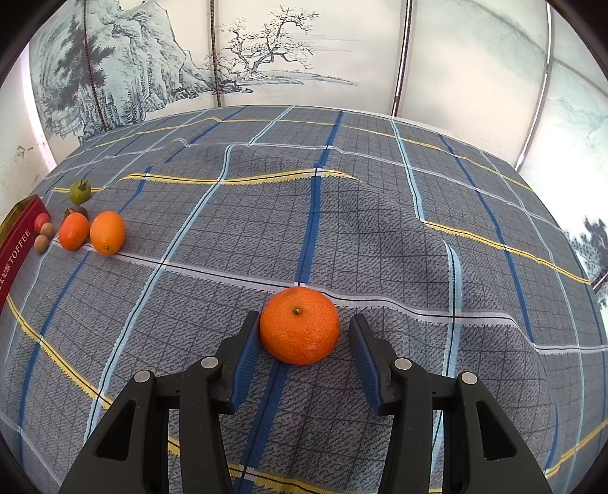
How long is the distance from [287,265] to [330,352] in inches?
2.54

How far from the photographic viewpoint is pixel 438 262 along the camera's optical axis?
0.430ft

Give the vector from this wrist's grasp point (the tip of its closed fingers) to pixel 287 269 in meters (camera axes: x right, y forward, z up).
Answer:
(-0.013, 0.023, 0.028)

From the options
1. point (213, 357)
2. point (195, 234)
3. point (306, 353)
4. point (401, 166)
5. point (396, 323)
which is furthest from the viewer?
point (401, 166)

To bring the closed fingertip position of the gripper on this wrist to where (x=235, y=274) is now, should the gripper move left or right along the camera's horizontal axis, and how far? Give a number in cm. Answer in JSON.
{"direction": "left", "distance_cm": 4.7}

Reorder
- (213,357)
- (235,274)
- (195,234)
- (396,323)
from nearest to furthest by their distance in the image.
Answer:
(213,357), (396,323), (235,274), (195,234)

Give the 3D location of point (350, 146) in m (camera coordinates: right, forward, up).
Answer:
(0.060, 0.284, 0.149)

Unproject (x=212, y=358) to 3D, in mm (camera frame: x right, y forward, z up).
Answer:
(-34, 76, -38)

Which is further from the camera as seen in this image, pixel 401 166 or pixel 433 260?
pixel 401 166

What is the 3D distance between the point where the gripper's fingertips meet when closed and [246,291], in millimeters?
42

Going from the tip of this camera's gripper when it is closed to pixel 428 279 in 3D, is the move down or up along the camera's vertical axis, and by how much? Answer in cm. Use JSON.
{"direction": "up", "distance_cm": 2.2}

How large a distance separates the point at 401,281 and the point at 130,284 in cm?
19.3

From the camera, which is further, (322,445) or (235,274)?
(235,274)

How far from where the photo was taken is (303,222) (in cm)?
18.1

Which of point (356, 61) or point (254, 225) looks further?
point (356, 61)

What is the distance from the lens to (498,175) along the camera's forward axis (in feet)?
0.959

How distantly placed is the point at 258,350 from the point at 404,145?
345 mm

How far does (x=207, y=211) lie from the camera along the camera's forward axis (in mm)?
190

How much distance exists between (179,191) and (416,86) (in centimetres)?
60.4

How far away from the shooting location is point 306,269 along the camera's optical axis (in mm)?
152

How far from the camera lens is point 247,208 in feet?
0.634

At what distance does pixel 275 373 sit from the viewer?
0.109 meters

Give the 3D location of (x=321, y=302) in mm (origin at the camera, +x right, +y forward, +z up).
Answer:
(8, 108, -21)

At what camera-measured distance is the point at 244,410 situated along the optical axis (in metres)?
0.095

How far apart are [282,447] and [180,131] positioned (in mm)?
472

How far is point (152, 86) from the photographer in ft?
1.511

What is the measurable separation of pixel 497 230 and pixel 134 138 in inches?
25.80
